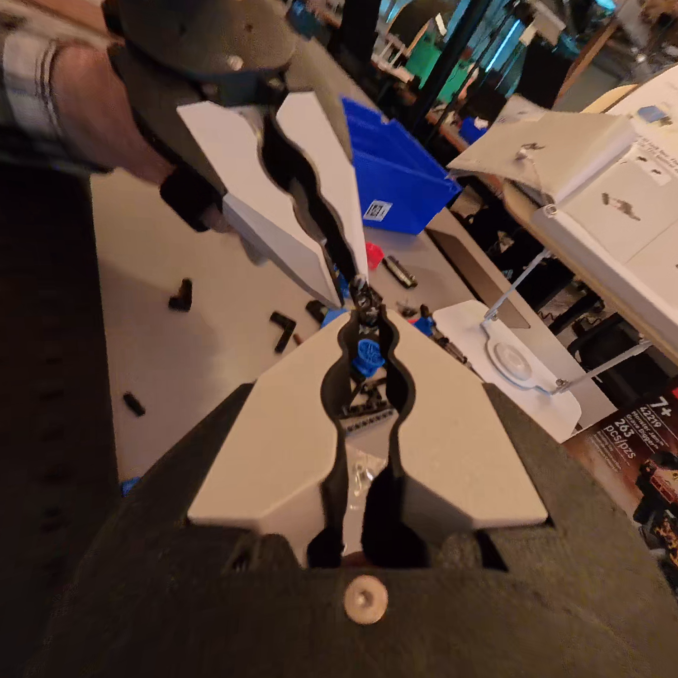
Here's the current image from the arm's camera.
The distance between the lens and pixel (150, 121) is 15.1 cm.
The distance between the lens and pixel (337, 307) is 16.5 cm.
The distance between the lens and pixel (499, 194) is 198.4 cm.
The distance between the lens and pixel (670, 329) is 31.7 cm.
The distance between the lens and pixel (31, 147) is 25.2 cm.
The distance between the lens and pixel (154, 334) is 27.2 cm.
